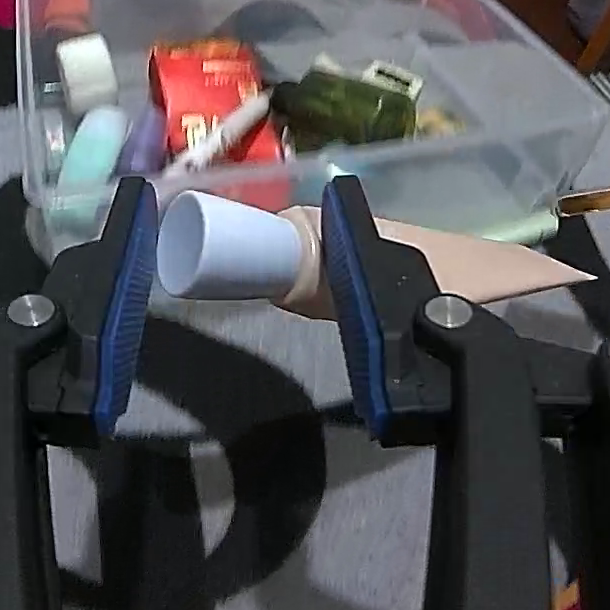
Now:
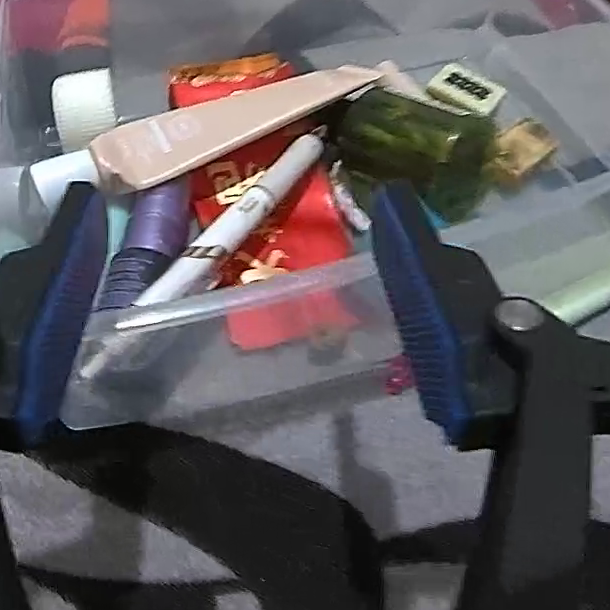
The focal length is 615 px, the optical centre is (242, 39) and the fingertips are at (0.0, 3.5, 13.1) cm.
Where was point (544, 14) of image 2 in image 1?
[462, 30]
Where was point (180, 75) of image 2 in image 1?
[160, 49]
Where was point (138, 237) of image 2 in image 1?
[127, 162]
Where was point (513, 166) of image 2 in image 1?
[427, 138]
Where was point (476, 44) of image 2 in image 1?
[402, 49]
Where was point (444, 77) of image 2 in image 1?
[373, 71]
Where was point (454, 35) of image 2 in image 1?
[384, 41]
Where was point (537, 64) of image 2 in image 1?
[453, 68]
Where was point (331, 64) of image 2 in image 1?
[280, 56]
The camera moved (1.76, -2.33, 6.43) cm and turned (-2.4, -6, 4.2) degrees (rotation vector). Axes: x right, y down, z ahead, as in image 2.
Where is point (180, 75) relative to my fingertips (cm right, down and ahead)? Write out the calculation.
Match in image 1: (160, 49)
Lens distortion: small
Without the rotation = (160, 49) rotated by (2.4, 6, -4.2) degrees = (225, 27)
Parallax in y = 27 - 75 = -48 px
Pixels from centre = 27 - 39 = -12 px
Depth = (focal length × move down - pixels from centre × move ahead) / parallax = (615 × (-2.33) - (-12) × 6.43) / (-48) = (-1432.95 - (-77.16)) / (-48) = -1355.79 / (-48) = 28.2 cm
Right of the camera = (x - centre x) × depth / focal length = (180 - 242) × 28.2 / 615 = -2.8 cm
Down from the camera = (y - centre y) × depth / focal length = (75 - 39) × 28.2 / 615 = 1.7 cm
From the fingertips = (right, down, depth) - fingertips = (-2.8, 1.7, 28.2) - (0.0, 3.5, 13.1) = (-2.8, -1.8, 15.1) cm
Between the fingers? no
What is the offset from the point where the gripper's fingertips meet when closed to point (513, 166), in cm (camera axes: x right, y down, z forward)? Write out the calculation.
Match in image 1: (427, 138)
Lens distortion: too large to triangulate
Depth by eye ≈ 24.7 cm
Right of the camera ≈ 11.9 cm
Down from the camera ≈ 5.5 cm
From the fingertips = (right, down, depth) - fingertips = (11.9, 5.5, 24.7) - (0.0, 3.5, 13.1) = (11.9, 2.0, 11.6) cm
Between the fingers? no
